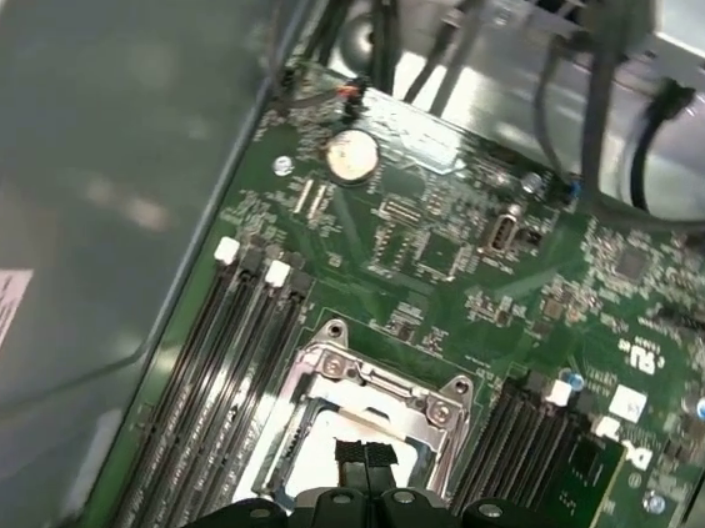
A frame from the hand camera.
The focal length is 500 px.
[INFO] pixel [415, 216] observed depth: 0.206 m
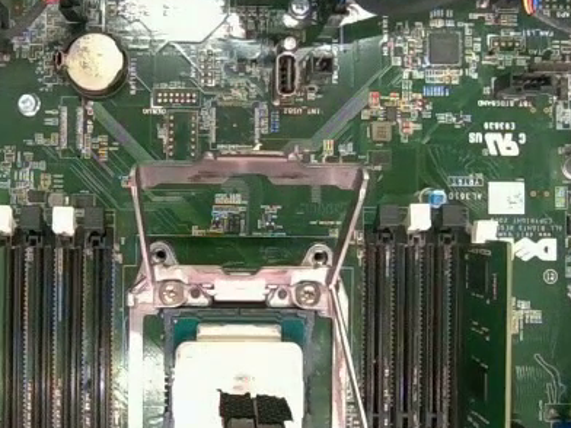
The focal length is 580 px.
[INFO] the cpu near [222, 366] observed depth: 0.186 m
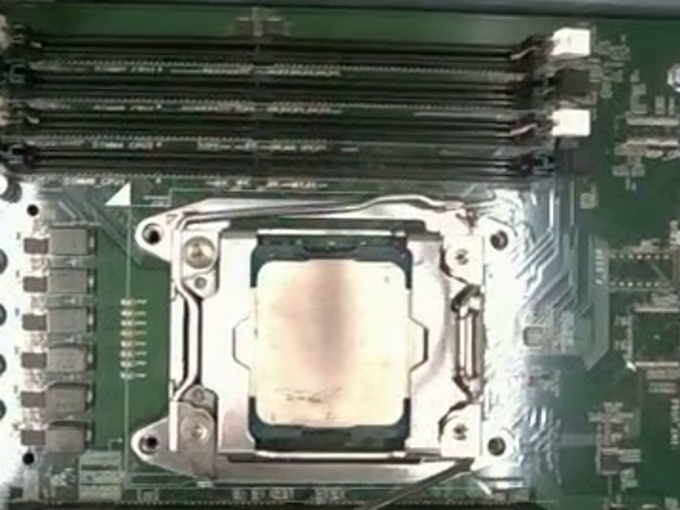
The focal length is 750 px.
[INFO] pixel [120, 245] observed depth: 0.199 m
